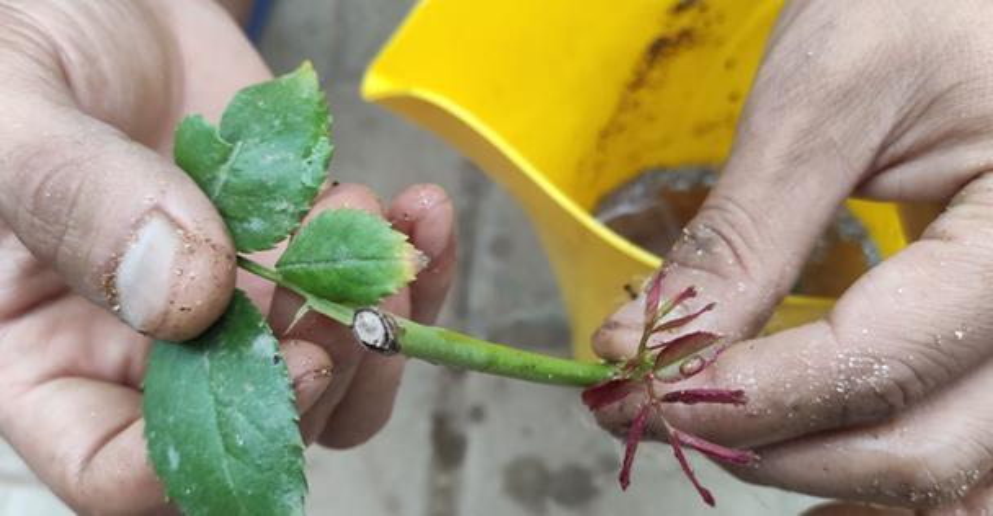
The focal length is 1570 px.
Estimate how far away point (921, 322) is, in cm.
25.3
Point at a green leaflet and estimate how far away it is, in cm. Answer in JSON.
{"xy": [262, 157], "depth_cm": 22.7}
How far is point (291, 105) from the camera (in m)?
0.227
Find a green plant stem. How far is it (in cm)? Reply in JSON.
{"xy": [458, 345], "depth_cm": 21.5}
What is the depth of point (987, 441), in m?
0.265
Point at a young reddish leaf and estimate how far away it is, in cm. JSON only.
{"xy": [714, 449], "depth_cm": 22.6}
